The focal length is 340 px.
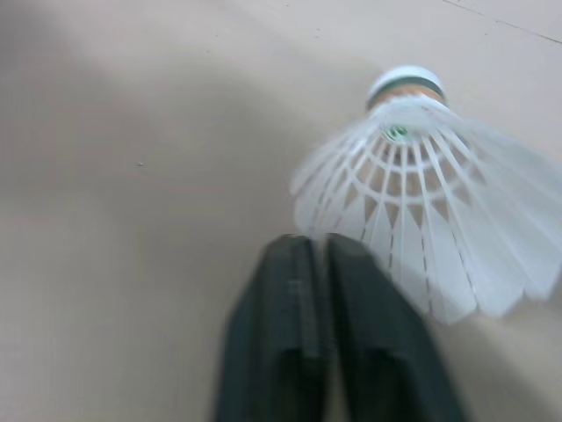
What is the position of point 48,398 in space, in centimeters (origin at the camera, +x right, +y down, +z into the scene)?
(-5.5, 4.4, 8.0)

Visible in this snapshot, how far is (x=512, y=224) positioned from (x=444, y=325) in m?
0.036

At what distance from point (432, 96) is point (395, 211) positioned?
44 millimetres

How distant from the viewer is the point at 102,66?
156 mm

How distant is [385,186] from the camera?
0.111m

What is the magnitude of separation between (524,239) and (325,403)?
73mm

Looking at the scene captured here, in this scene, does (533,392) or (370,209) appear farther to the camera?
(370,209)

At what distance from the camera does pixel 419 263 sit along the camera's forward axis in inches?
3.84

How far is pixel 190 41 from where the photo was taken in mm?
166

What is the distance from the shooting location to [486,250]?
0.314 feet

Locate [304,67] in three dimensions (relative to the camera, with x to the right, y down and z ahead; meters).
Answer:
(0.010, -0.065, 0.152)

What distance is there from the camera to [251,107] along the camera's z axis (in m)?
0.136

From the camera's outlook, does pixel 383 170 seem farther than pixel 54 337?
Yes

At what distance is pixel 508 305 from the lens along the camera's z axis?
89 millimetres

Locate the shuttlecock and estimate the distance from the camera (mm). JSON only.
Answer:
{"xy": [421, 197], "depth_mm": 107}

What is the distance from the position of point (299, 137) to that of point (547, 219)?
81mm

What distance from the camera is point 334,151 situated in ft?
0.395
